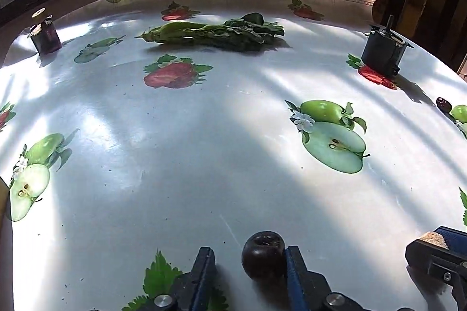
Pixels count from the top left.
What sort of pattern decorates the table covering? It is printed with green apples, including cut halves, along with red fruits and green leaves.
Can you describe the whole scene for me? A black gripper reaches over a pale, shiny table covering with fruit pictures, with a dark round object between its fingers. A bunch of leafy greens lies toward the far side, and small dark containers stand near the far left and right. Bright light and soft shadows stretch across the surface.
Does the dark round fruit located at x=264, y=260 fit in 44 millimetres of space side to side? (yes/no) Yes
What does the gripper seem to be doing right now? It seems to be picking up or placing a small, dark round object between its two black fingers.
